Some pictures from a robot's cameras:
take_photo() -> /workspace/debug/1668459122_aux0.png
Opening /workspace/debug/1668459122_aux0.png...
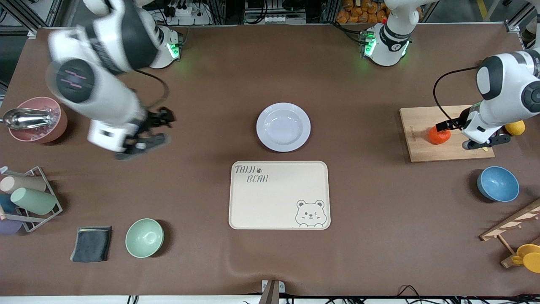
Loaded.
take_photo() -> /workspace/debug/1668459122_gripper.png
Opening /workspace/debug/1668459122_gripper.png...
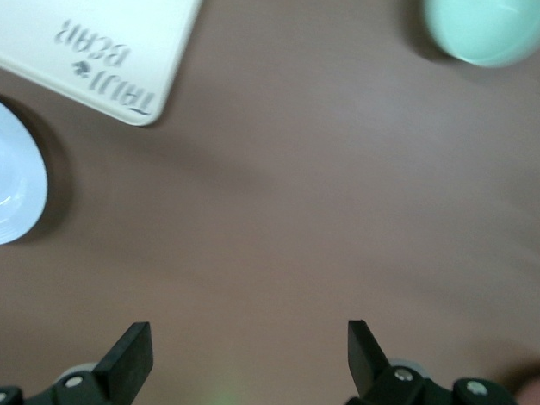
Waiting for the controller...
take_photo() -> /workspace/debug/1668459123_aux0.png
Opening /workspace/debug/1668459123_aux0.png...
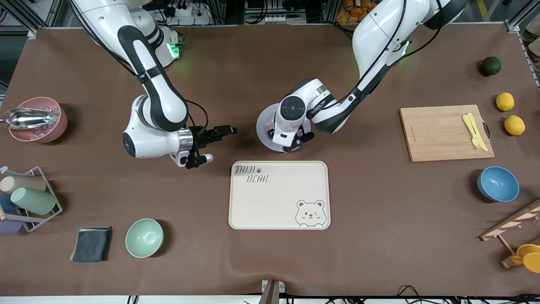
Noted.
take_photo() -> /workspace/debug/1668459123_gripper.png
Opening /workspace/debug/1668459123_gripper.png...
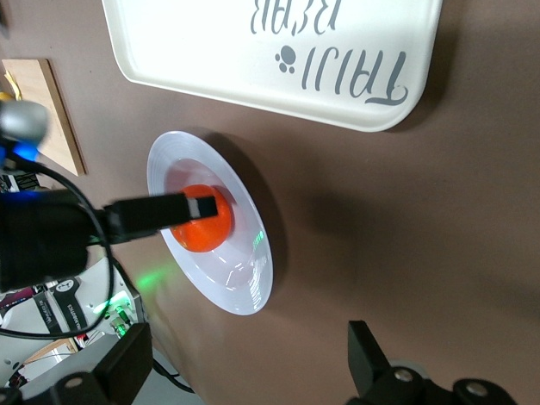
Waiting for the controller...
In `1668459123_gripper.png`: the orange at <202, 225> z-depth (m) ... 0.341
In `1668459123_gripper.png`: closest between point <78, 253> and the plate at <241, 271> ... point <78, 253>
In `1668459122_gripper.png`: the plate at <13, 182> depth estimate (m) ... 0.455
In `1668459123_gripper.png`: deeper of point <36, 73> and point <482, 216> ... point <36, 73>
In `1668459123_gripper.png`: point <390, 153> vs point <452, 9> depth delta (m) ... 0.051
